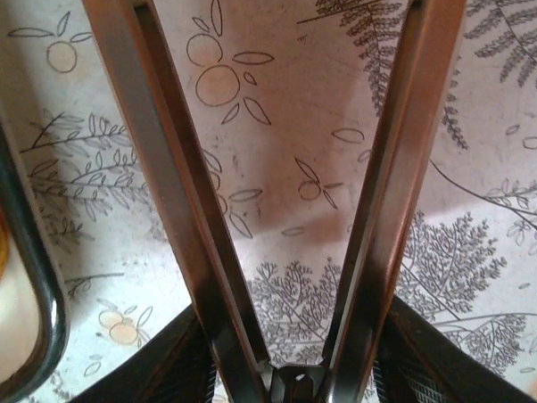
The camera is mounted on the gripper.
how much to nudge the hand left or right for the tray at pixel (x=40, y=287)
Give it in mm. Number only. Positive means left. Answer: 72
